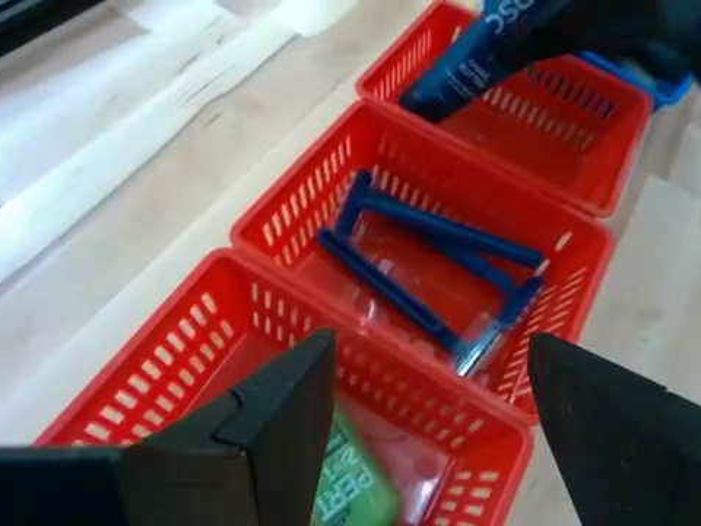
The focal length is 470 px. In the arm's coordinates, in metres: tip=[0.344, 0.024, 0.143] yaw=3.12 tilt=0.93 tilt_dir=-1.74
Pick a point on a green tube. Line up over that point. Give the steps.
Green tube: at (359, 490)
Going straight down, the gripper lands at: (368, 448)
Offset right in the image ≈ -0.003 m
Offset up in the image ≈ -0.017 m
Image right, in the arm's axes = (cos(yaw), sin(yaw)) = (cos(3.12), sin(3.12)) = (-1.000, 0.022)
Image up, in the arm's axes = (-sin(yaw), cos(yaw)) = (-0.022, -1.000)
Move = offset right × image right + offset up × image up = -0.003 × (-1.000, 0.022) + (-0.017) × (-0.022, -1.000) = (0.003, 0.017) m
Target = tip + move = (0.344, 0.024) + (0.003, 0.017) = (0.347, 0.041) m
Length of the move = √(0.003² + 0.017²) = 0.017 m
Lined up before moving (within 0.02 m)? 0.017 < 0.02, so yes
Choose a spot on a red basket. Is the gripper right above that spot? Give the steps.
Red basket: at (535, 138)
Going straight down, the gripper lands at: (368, 448)
Offset right in the image ≈ 0.114 m
Offset up in the image ≈ 0.215 m
Image right, in the arm's axes = (cos(yaw), sin(yaw)) = (cos(3.12), sin(3.12)) = (-1.000, 0.022)
Image up, in the arm's axes = (-sin(yaw), cos(yaw)) = (-0.022, -1.000)
Move = offset right × image right + offset up × image up = 0.114 × (-1.000, 0.022) + 0.215 × (-0.022, -1.000) = (-0.119, -0.212) m
Target = tip + move = (0.344, 0.024) + (-0.119, -0.212) = (0.225, -0.188) m
Length of the move = √((-0.119)² + (-0.212)²) = 0.243 m
Lined up (within 0.02 m)? 0.243 ≥ 0.02, so no
